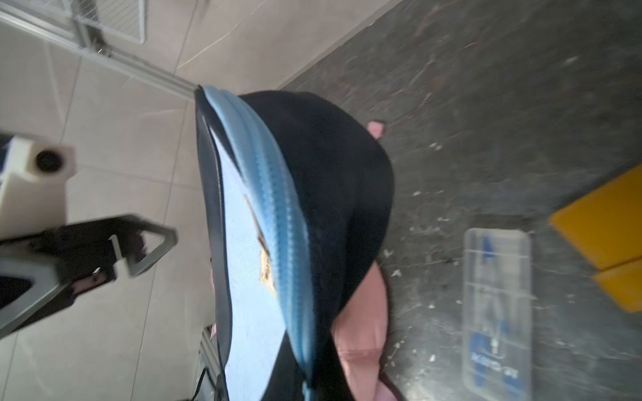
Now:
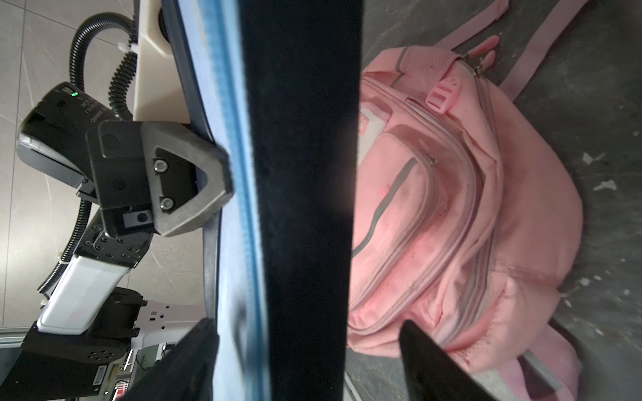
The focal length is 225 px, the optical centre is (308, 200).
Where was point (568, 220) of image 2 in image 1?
[378, 304]
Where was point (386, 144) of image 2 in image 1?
hidden
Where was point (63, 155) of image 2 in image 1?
out of view
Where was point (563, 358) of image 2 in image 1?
out of view
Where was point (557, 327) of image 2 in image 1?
[389, 384]
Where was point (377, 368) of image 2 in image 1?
out of view
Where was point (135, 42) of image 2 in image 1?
moved
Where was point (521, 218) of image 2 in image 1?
[349, 310]
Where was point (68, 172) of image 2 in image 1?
out of view
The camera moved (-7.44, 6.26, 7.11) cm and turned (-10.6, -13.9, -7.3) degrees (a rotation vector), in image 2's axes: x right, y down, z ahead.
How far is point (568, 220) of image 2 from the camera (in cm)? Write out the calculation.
Match in image 1: (378, 304)
Lens distortion: small
Corrected for the turn = (378, 304) rotated by (10.6, 13.9, 7.3) degrees = (424, 276)
Parallax in x = 424 - 568 = -144 px
Pixels from centre = 424 - 308 = 116 px
Depth = (focal length * move right - pixels from centre * move ahead) / parallax = (225 * (-7.44) - 116 * 7.11) / (-144) = (-1674 - 824.76) / (-144) = -2498.76 / (-144) = 17.4 cm
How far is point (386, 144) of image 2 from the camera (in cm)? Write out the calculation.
Match in image 1: hidden, so can't triangulate
Depth ~ 27.1 cm
